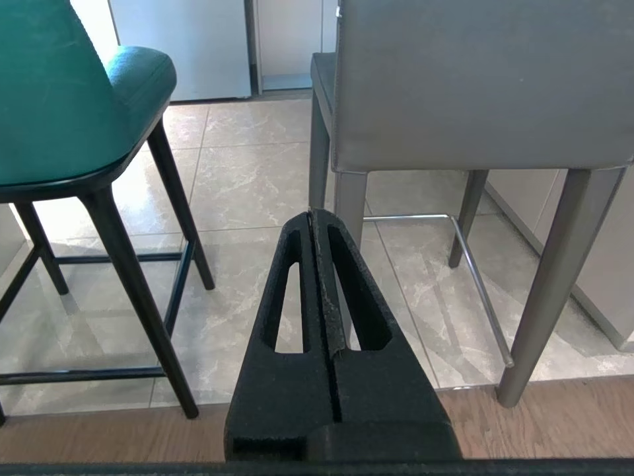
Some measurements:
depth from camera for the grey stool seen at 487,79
51.5cm, roughly.
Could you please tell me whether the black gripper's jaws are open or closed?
The black gripper's jaws are closed.
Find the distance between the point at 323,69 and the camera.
Roughly 82.6cm from the viewpoint.
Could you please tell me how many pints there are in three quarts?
There are six pints in three quarts.
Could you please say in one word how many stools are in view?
Two
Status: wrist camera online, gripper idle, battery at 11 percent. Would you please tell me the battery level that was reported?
The battery level was reported as 11 percent.
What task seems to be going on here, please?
No clear task; just facing some stools
